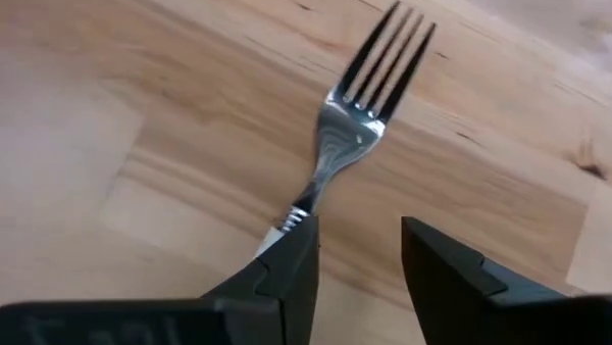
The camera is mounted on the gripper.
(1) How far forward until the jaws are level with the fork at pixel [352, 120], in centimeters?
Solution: 2.5 centimeters
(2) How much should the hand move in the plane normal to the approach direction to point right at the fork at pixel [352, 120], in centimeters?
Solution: 0.3 centimeters to the left, 3.0 centimeters up
